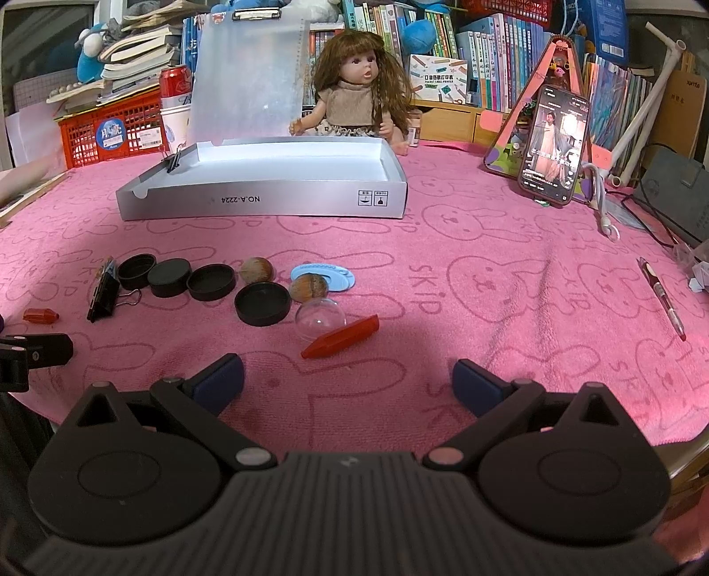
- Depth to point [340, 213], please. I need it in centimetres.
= 29.9
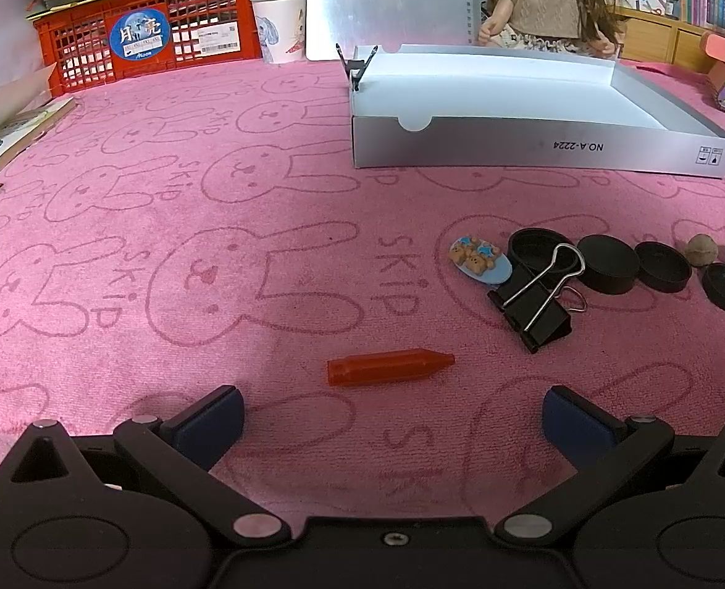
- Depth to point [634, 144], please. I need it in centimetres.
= 26.8
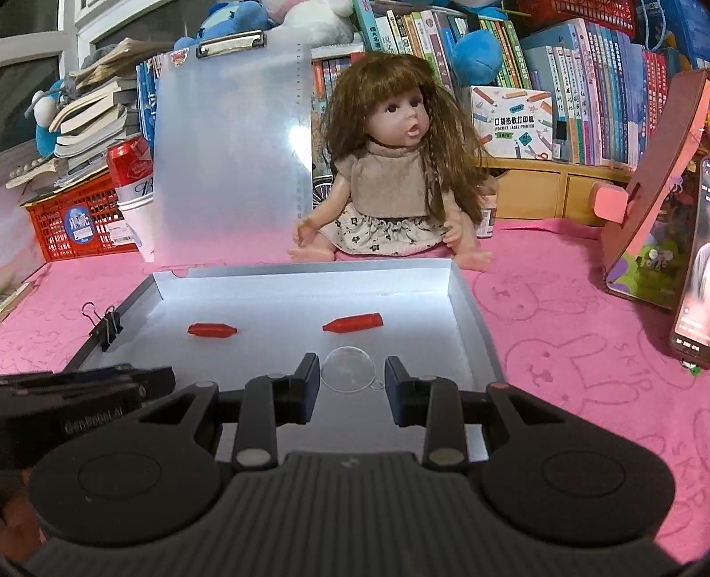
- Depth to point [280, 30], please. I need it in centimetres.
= 34.0
